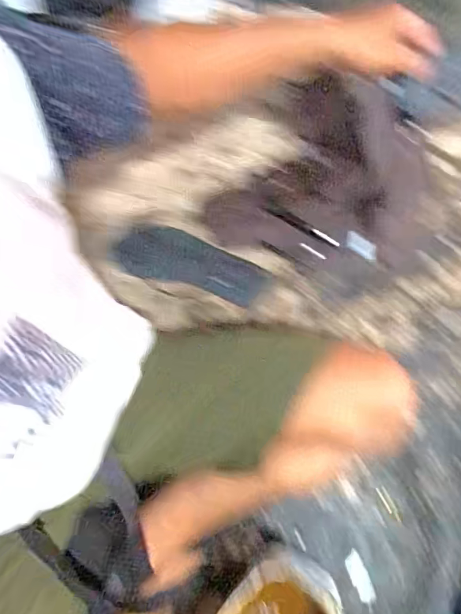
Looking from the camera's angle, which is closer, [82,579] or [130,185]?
[82,579]

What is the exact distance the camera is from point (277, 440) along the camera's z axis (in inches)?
18.42

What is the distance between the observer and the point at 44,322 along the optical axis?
0.897ft

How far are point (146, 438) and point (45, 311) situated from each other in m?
0.28

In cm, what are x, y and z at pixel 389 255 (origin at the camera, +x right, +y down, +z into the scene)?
(23.4, -7.6, 62.9)

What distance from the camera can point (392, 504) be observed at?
55.8 cm

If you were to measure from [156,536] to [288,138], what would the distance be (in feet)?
2.06

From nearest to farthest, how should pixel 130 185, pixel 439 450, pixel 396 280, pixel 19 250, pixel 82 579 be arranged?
1. pixel 19 250
2. pixel 82 579
3. pixel 439 450
4. pixel 396 280
5. pixel 130 185

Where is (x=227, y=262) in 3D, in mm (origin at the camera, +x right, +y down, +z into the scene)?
(-4, -68, 676)

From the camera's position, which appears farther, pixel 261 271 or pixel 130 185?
pixel 130 185

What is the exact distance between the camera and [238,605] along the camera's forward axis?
0.46 meters

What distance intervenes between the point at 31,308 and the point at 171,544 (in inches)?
14.66

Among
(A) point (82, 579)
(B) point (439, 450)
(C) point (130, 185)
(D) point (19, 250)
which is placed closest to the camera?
(D) point (19, 250)

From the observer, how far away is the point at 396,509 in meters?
0.56

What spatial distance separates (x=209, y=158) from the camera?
751 mm

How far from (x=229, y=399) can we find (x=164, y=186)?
40.3 centimetres

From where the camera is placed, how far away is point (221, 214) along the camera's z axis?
0.71 m

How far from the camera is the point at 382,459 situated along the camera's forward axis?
0.56 m

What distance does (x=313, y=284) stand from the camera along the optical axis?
65.2cm

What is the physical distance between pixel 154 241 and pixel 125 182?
0.13 meters

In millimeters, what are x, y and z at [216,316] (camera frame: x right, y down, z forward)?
(-20, 14, 669)

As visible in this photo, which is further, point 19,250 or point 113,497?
point 113,497

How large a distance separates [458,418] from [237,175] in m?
0.50
